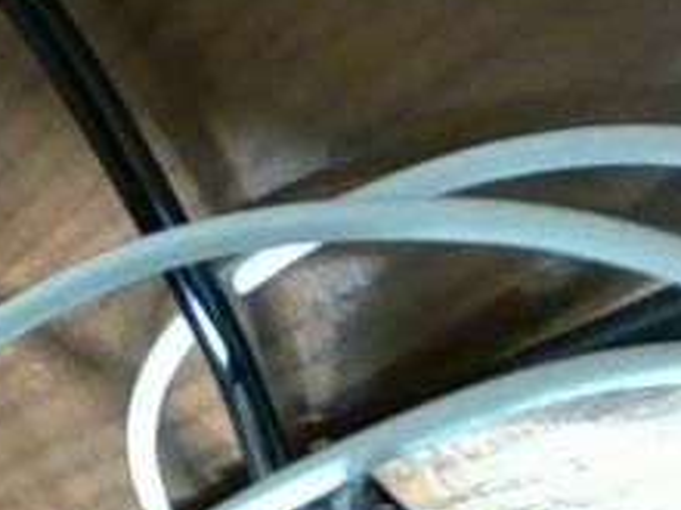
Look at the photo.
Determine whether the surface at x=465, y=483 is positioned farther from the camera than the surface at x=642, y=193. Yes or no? Yes
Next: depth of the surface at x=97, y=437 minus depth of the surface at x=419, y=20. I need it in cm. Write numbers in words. Four centimetres
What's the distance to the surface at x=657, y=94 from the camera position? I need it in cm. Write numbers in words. Eight centimetres
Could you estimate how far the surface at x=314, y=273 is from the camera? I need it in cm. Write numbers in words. Ten centimetres
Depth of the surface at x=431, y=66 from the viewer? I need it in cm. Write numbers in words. Eight centimetres
